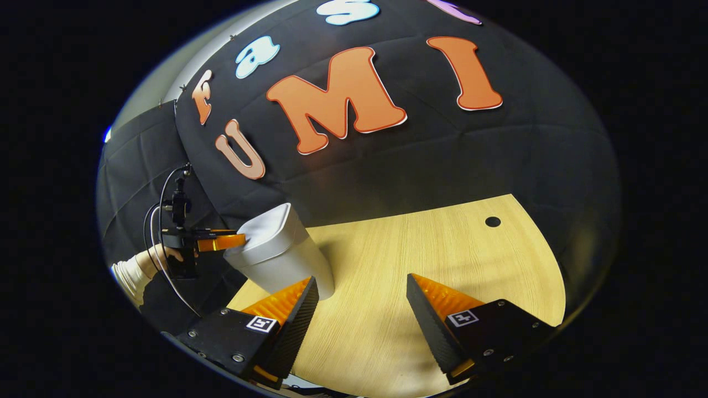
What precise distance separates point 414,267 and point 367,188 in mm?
326

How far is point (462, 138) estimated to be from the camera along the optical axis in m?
0.416

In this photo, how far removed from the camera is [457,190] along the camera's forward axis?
54.4 centimetres

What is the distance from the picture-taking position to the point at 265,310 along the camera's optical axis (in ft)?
0.275

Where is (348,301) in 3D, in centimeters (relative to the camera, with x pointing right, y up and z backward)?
(-1.6, -28.6, -41.0)

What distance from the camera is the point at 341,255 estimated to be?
603mm

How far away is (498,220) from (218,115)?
1.126 m

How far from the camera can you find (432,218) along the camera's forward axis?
59.4 cm

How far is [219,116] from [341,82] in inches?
21.00

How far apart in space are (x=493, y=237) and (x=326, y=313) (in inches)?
20.59

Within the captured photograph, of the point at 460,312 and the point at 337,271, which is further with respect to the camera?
the point at 337,271

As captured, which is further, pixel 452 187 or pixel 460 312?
pixel 452 187

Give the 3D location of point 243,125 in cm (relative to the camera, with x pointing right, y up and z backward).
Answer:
(-41.3, 33.5, -51.5)

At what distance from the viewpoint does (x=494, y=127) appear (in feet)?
1.169

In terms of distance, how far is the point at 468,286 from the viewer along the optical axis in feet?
1.038

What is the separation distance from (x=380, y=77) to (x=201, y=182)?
106.4 cm

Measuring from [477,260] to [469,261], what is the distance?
0.024 meters

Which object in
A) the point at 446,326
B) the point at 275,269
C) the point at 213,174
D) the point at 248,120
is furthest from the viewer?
the point at 213,174

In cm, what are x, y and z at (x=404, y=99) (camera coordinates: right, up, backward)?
(12.8, 31.3, -38.1)

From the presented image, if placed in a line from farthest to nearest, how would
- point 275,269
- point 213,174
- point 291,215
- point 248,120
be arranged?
1. point 213,174
2. point 248,120
3. point 291,215
4. point 275,269

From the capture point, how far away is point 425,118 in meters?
0.405

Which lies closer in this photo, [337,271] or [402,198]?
[337,271]

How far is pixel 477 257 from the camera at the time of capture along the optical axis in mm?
376
